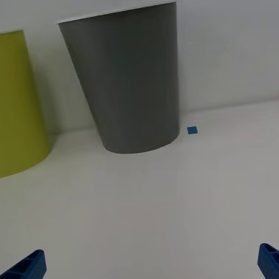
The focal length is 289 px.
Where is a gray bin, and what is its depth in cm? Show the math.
Position in the image: (131, 83)
Edge pixels: (116, 11), (139, 152)
Span in pixels = √((139 - 116)² + (152 - 11)²) = 143 px
Actual span ≈ 23.0 cm
Depth = focal length × actual span / span in pixels = 289 × 23.0 / 143 = 46.5 cm
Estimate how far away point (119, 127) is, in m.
0.502
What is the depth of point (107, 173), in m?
0.474
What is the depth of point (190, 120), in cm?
63.1
